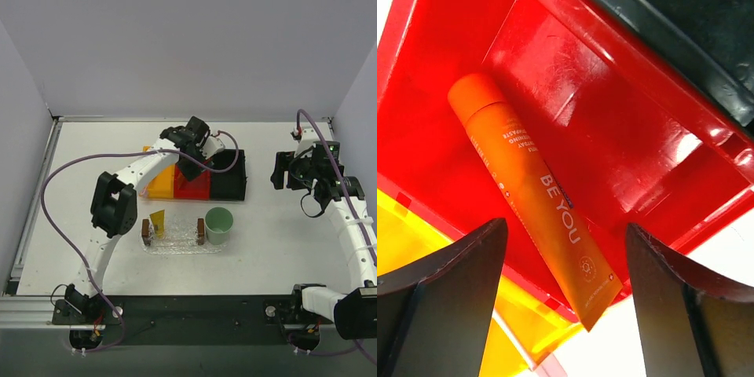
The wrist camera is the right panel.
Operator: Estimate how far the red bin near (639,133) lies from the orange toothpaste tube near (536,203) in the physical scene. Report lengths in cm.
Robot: 7.5cm
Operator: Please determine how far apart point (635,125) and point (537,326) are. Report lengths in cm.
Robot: 16.6cm
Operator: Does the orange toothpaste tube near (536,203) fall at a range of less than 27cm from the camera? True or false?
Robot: true
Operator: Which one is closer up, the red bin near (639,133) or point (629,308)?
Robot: the red bin near (639,133)
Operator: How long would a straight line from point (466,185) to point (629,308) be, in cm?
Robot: 16.9cm
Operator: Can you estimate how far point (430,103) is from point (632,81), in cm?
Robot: 11.2cm
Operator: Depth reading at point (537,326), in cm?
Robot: 23.7cm
